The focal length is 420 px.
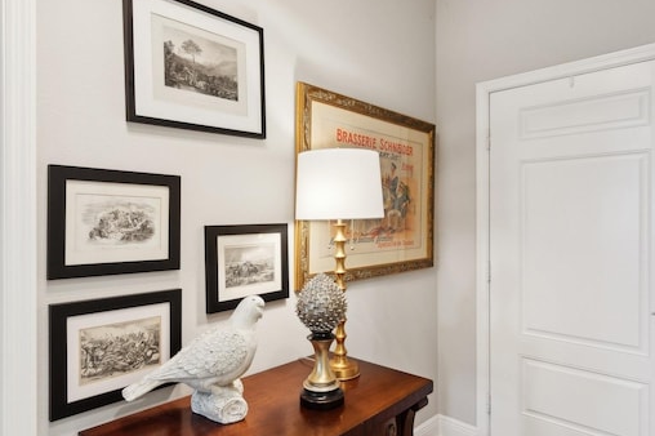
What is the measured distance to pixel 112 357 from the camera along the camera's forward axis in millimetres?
1199

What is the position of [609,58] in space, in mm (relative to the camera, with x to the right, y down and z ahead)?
(1319, -745, 1898)

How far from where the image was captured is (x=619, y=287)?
6.19 feet

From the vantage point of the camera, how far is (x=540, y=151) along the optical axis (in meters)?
2.12

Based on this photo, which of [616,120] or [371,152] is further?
[616,120]

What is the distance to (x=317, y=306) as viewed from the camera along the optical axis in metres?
1.24

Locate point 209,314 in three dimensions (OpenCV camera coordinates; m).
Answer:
(-0.39, 0.32, 1.41)

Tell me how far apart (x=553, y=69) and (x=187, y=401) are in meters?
2.18

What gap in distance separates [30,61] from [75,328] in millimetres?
670

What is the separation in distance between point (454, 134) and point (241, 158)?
1.45 m

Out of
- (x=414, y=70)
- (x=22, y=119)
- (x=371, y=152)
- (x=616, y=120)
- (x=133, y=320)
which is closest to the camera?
(x=22, y=119)

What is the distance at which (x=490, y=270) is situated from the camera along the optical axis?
231cm

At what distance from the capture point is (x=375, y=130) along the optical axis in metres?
2.06

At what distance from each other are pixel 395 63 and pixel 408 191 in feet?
2.25

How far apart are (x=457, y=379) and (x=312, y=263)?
4.37 ft

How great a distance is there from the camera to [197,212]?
1.39 meters

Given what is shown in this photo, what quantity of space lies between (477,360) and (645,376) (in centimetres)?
79

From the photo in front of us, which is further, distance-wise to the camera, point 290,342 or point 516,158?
point 516,158

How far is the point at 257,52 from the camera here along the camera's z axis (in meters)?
1.54

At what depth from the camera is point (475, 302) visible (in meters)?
2.38

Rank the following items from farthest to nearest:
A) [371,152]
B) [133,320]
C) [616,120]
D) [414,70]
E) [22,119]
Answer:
1. [414,70]
2. [616,120]
3. [371,152]
4. [133,320]
5. [22,119]

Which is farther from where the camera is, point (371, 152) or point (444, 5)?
point (444, 5)

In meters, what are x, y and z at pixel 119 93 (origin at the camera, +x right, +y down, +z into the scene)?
(-0.59, -0.35, 1.23)
